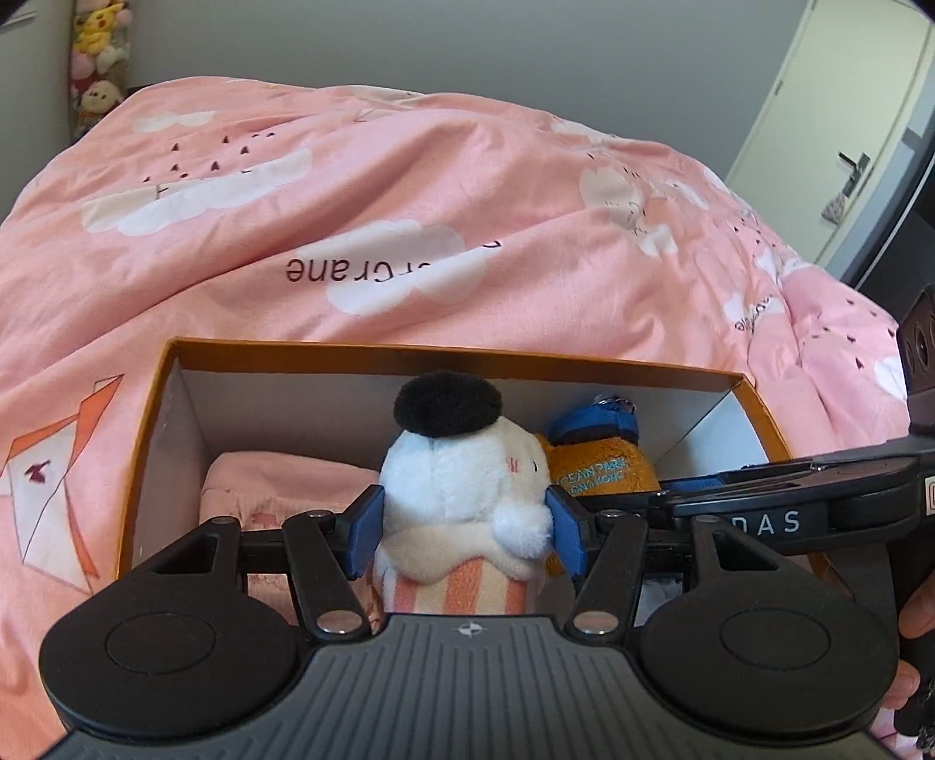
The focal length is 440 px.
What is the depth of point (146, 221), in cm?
25.4
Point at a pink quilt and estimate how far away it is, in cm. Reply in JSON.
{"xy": [219, 207], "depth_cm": 27.7}
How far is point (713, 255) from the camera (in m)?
0.644
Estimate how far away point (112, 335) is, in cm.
20.2
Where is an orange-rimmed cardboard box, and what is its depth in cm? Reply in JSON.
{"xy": [310, 399], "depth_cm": 16.9}
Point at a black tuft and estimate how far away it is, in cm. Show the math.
Location: (439, 404)
Edges: (394, 404), (501, 404)
Size in pixels = 501 - 394 = 107 px
Actual size: about 3.4 cm
Depth = focal length * actual size / size in pixels = 440 * 3.4 / 107 = 14.0 cm
